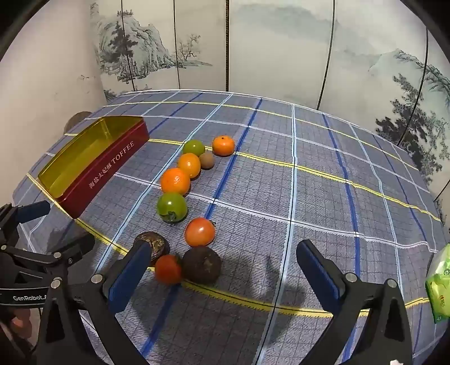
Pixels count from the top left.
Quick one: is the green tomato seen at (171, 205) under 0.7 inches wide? nope
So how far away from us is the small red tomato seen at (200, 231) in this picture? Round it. roughly 7 inches
